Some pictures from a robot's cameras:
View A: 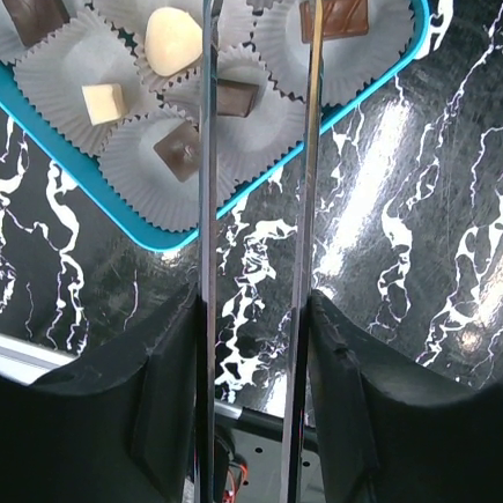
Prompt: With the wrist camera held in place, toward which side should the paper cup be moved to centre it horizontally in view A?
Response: right

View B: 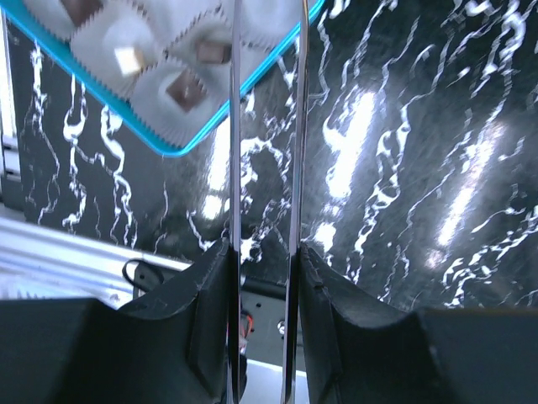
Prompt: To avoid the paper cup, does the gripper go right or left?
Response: right

